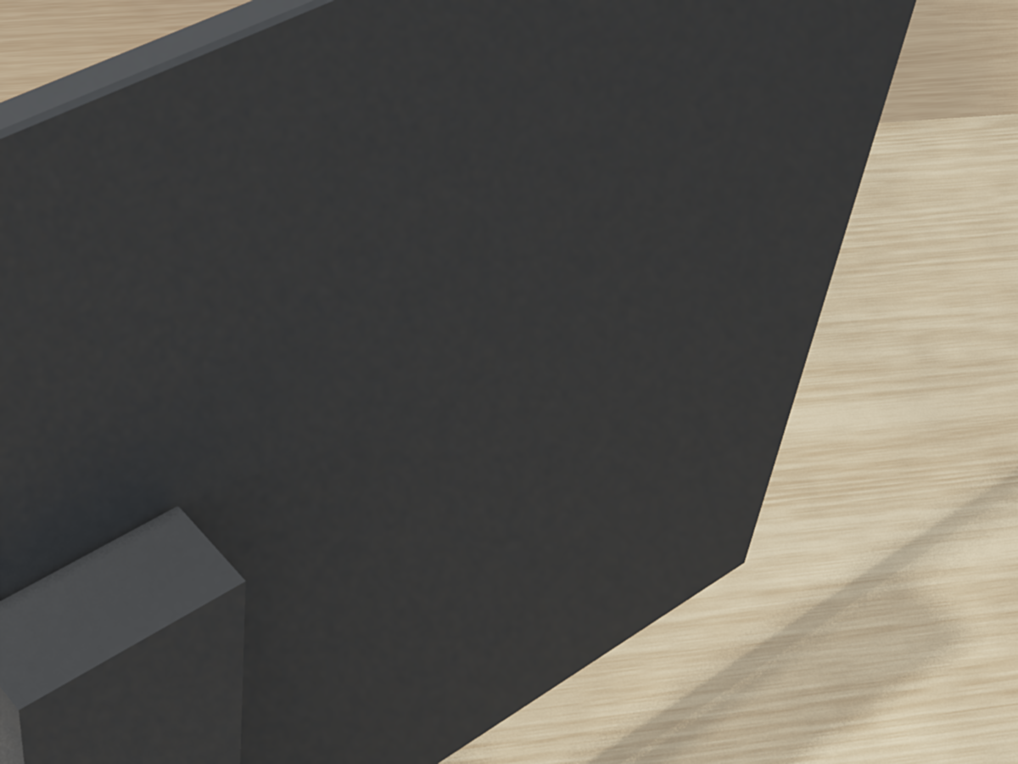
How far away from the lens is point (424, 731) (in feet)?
2.082

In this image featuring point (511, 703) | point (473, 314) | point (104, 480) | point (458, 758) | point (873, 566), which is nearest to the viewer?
point (104, 480)

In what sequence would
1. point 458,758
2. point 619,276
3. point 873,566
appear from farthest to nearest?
point 873,566, point 458,758, point 619,276

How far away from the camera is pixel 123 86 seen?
0.375m

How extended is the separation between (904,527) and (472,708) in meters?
0.270

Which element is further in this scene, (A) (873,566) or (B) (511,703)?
(A) (873,566)

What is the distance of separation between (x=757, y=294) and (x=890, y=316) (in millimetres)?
352

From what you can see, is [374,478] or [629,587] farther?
[629,587]

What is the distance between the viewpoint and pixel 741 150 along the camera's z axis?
539 millimetres

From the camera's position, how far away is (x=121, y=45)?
1.944 m

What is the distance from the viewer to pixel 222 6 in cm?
199.7

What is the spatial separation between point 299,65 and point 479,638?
25.5 cm

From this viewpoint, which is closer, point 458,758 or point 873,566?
point 458,758

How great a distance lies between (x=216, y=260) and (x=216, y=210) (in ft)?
0.044

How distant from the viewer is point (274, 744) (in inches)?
22.63

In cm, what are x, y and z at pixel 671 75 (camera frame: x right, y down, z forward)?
(3.7, -7.0, 49.4)

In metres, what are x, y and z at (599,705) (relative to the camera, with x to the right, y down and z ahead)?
(0.033, 0.117, 0.783)

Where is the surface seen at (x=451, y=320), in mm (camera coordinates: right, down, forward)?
(-13, -14, 498)

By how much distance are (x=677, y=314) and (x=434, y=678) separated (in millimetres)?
129

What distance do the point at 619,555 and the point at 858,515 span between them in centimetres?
23.4

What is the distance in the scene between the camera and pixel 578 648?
67.3cm

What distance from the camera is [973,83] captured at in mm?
2040

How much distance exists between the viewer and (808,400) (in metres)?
0.897
